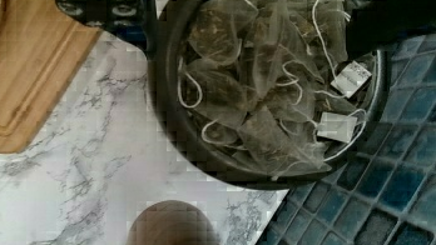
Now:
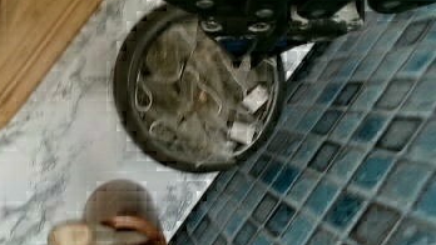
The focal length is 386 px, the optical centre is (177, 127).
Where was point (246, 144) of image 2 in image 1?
[345, 142]
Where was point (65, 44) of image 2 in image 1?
[89, 40]
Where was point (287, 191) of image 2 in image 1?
[409, 207]
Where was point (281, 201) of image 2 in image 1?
[402, 222]
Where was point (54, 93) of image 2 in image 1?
[81, 102]
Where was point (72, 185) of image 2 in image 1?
[111, 212]
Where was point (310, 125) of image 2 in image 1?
[424, 111]
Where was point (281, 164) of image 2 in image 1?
[388, 168]
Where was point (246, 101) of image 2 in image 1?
[337, 82]
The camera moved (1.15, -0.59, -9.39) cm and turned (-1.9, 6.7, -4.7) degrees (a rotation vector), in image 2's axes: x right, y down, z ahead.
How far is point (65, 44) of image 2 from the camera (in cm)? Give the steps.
In image 1: (89, 40)
Lens distortion: small
Corrected for the turn = (89, 40) rotated by (1.9, -6.7, 4.7) degrees = (47, 14)
Shift in y = 14 - 44 = -30 px
Pixels from centre = 14 - 127 = -113 px
Depth = (focal length · move down - pixels from centre · move ahead) / shift = (386 · (-0.59) - (-113) · (-9.39)) / (-30) = (-227.74 - 1061.07) / (-30) = -1288.81 / (-30) = 43.0 cm
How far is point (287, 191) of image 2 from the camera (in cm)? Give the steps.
In image 1: (409, 207)
Lens distortion: small
Corrected for the turn = (409, 207) rotated by (1.9, -6.7, 4.7) degrees = (344, 205)
Shift in x = 344 - 287 = 57 px
Pixels from centre = 344 - 177 = 167 px
Depth = (focal length · move right - pixels from centre · move ahead) / shift = (386 · 1.15 - 167 · (-9.39)) / 57 = (443.9 - (-1568.13)) / 57 = 2012.03 / 57 = 35.3 cm
